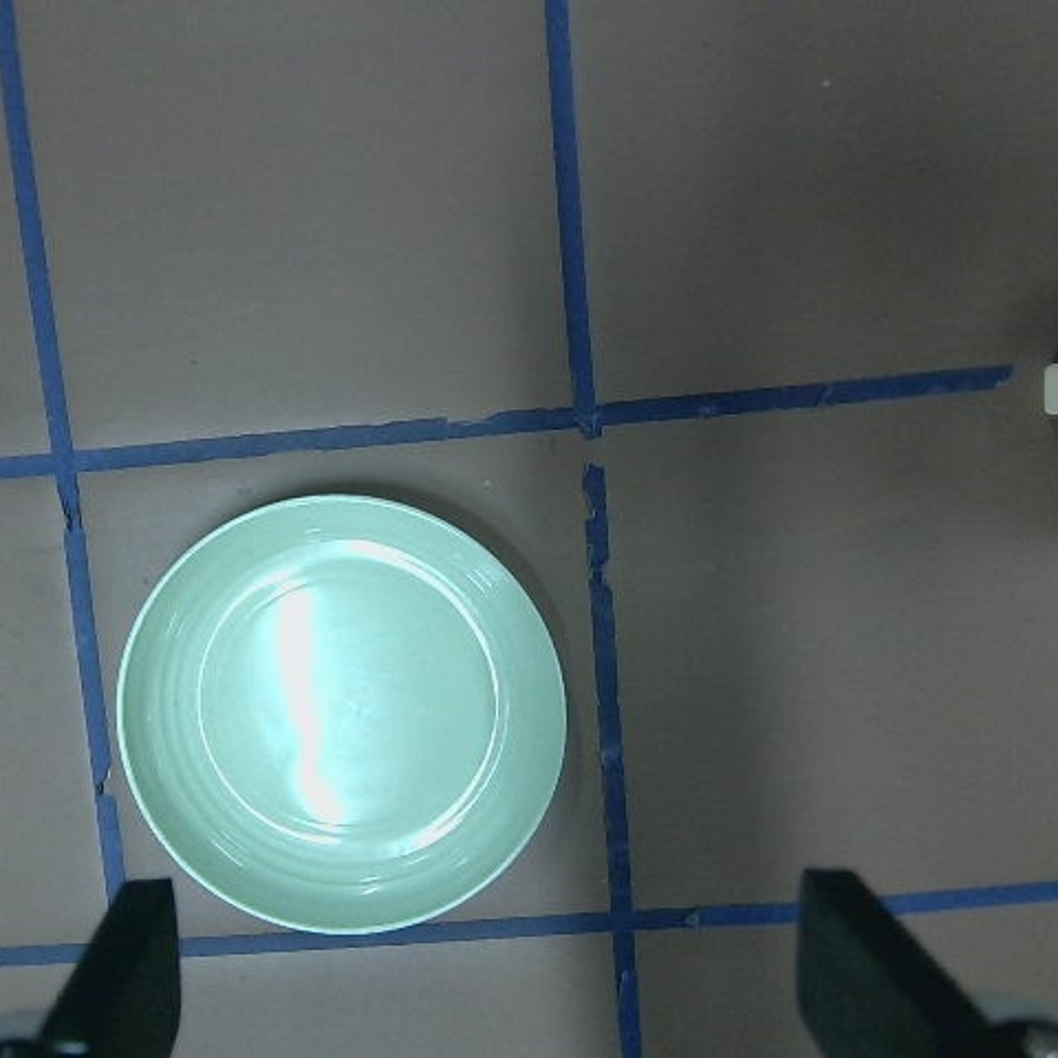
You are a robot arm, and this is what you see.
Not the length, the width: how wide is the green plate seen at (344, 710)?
20.6 centimetres.

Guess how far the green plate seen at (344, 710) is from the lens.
48.1 centimetres.

